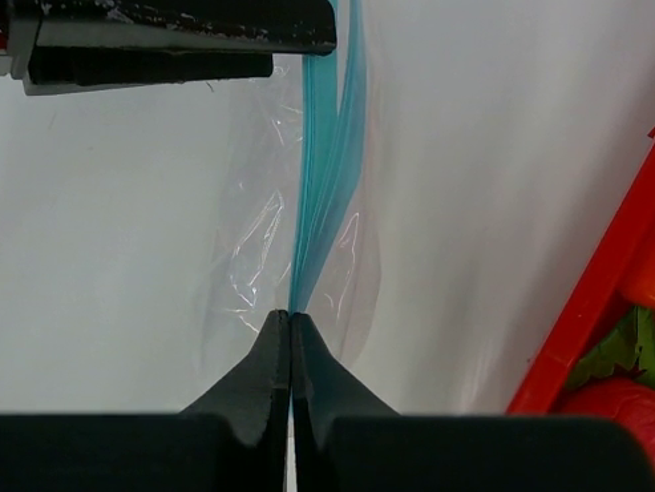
the spot at (602, 17) further than 0.18 metres from cam
True or false?
=> True.
How much distance lies between the spot at (24, 298) and the spot at (602, 17), point to point (m)?
=> It's about 0.437 metres.
Guess how far the spot at (295, 184) is from the lens. Give it in m.
=> The spot at (295, 184) sits about 0.349 metres away.
Where along the depth axis is the spot at (24, 298), counting from the camera (m)?
=> The spot at (24, 298) sits about 0.374 metres away.
Determine whether the spot at (277, 225) is positioned at a distance of less than 0.2 metres from the camera. True or false?
=> False.
Is the spot at (393, 202) or the spot at (617, 298) the nearer one?
=> Going with the spot at (617, 298).
